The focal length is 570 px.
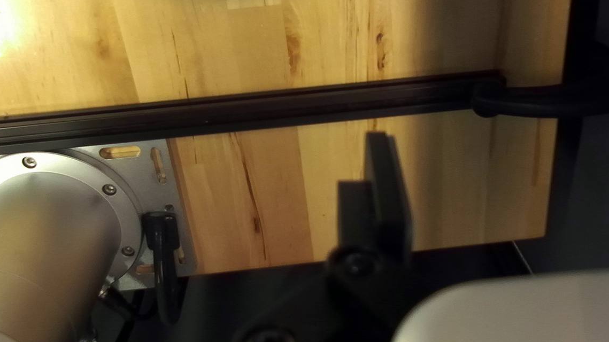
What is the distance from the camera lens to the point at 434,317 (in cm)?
7.4

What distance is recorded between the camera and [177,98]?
1.288 feet

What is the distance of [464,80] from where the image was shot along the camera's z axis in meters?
0.38

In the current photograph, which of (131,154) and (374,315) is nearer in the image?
(374,315)

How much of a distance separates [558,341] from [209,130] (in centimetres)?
33.6

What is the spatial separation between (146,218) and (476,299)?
1.261 ft

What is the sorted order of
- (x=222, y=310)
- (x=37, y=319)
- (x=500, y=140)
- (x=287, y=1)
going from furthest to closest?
(x=222, y=310), (x=500, y=140), (x=287, y=1), (x=37, y=319)

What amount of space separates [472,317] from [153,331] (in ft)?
1.62

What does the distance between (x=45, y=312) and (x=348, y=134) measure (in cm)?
22.2

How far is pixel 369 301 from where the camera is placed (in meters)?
0.10

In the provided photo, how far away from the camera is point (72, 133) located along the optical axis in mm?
395

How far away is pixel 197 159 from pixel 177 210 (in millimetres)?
47

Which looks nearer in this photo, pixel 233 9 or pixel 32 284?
pixel 32 284

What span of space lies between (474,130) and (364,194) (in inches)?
12.06

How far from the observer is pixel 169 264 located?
0.44 m

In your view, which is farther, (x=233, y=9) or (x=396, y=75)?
(x=396, y=75)

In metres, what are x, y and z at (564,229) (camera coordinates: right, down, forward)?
(0.252, 0.056, 0.540)

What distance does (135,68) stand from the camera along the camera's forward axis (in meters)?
0.38

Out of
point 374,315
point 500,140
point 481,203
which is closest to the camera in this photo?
point 374,315

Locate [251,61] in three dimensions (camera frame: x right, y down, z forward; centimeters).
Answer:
(-3.5, -7.4, 38.2)

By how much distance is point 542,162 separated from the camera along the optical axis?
429mm

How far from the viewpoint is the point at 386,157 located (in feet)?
0.42

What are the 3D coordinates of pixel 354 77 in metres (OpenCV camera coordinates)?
(0.034, -0.064, 0.389)
